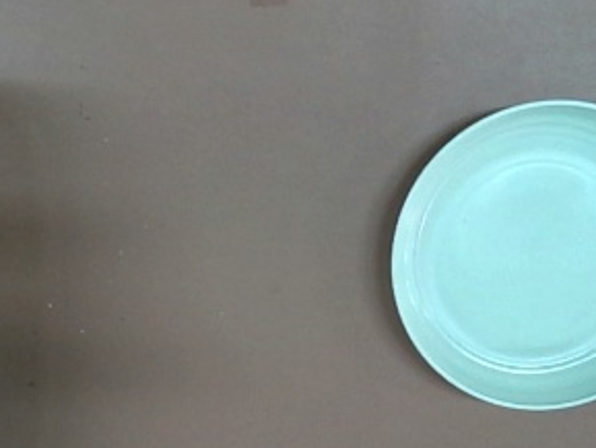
The spot at pixel 40,29 — depth?

approximately 49.6cm

The spot at pixel 58,81 — depth?

approximately 50.1cm

The spot at pixel 440,378 — depth?

approximately 54.0cm

The spot at pixel 108,7 — depth?

approximately 49.6cm

The spot at pixel 116,211 — depth?

approximately 51.5cm

The spot at pixel 419,424 — depth?

approximately 54.4cm

